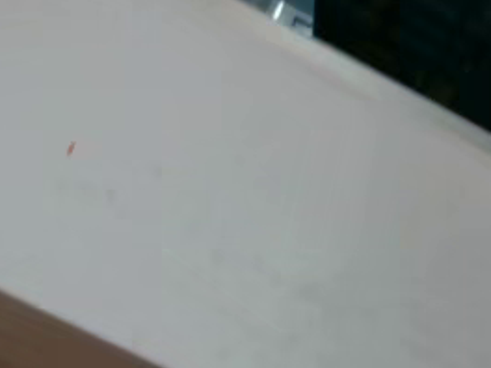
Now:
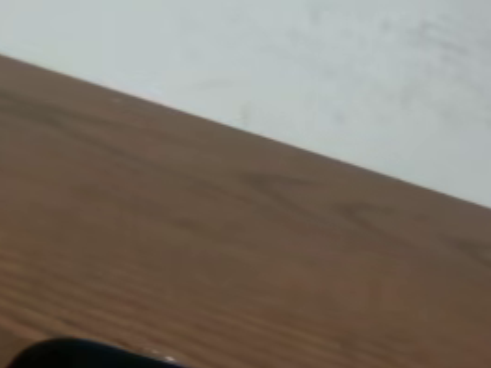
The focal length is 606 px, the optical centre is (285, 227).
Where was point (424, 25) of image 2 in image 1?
[308, 283]
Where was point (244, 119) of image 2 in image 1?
[132, 342]
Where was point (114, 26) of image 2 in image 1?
[24, 239]
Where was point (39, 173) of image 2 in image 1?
out of view
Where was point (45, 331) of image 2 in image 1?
out of view
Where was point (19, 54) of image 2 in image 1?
out of view
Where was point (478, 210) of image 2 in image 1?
out of view
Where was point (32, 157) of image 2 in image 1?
out of view
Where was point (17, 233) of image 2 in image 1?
out of view
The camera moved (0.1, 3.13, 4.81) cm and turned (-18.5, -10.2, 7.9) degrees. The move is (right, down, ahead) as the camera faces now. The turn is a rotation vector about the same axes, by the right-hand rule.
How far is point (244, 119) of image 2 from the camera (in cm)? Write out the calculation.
Match in image 1: (132, 342)
Lens distortion: small
Corrected for the turn = (132, 342) rotated by (18.5, 10.2, -7.9) degrees = (248, 156)
Disparity in y = 156 − 119 = 37 px
Pixels from centre = 156 − 227 = -71 px
Depth = (focal length × move down − pixels from centre × move ahead) ÷ disparity = (606 × 3.13 − (-71) × 4.81) ÷ 37 = (1896.78 − (-341.51)) ÷ 37 = 2238.29 ÷ 37 = 60.5 cm
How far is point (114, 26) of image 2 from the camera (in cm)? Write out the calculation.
Match in image 1: (24, 239)
Lens distortion: small
Corrected for the turn = (24, 239) rotated by (18.5, 10.2, -7.9) degrees = (128, 72)
Disparity in y = 72 − 26 = 46 px
Pixels from centre = 72 − 227 = -155 px
Depth = (focal length × move down − pixels from centre × move ahead) ÷ disparity = (606 × 3.13 − (-155) × 4.81) ÷ 46 = (1896.78 − (-745.55)) ÷ 46 = 2642.33 ÷ 46 = 57.4 cm
